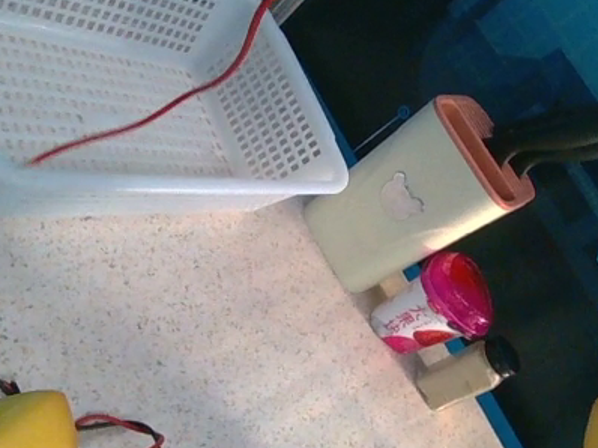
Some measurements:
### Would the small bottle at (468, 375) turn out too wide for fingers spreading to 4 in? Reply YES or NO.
NO

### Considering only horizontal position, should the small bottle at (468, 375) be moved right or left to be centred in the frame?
left

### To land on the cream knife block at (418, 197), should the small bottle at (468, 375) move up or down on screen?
up

